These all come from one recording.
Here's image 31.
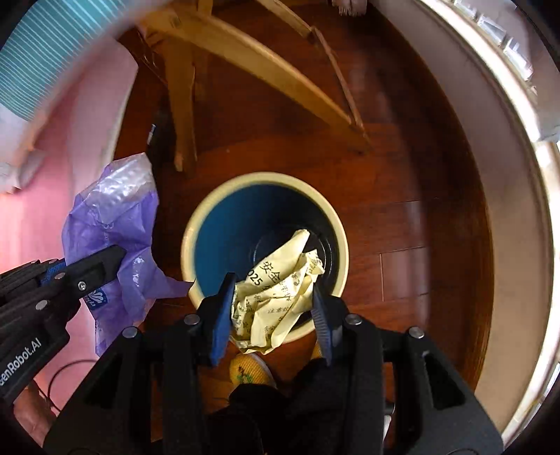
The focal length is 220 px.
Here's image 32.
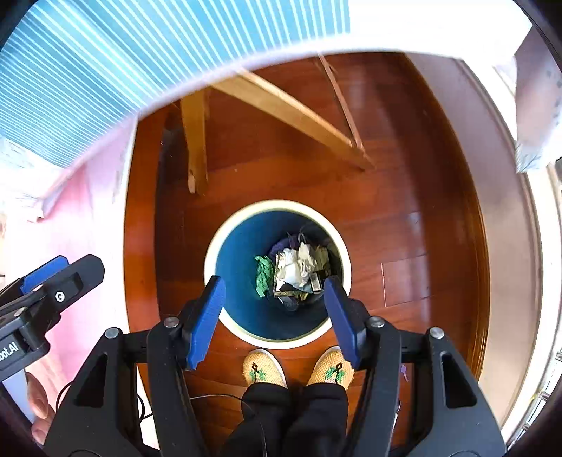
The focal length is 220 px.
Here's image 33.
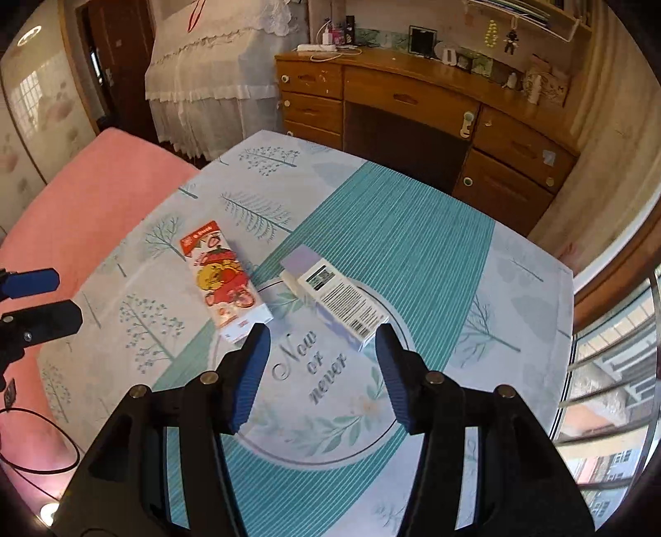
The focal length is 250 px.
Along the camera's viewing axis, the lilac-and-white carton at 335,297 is 23 cm out.
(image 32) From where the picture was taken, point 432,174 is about 52 cm away.
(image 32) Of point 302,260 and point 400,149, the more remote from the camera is point 400,149.
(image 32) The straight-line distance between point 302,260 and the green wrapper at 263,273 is 11 cm.
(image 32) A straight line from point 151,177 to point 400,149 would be 75 cm long.
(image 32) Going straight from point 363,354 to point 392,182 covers 61 cm.
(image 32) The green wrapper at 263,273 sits 54 cm from the camera.
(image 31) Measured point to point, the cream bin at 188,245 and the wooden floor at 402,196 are 52 cm apart.
